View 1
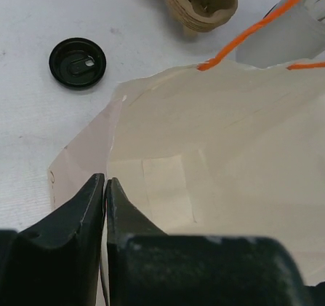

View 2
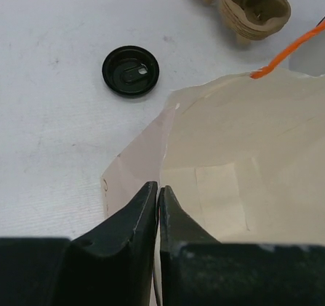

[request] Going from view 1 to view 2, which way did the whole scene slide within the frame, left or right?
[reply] right
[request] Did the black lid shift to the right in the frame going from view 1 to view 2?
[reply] yes
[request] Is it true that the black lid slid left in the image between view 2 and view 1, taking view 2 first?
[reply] yes
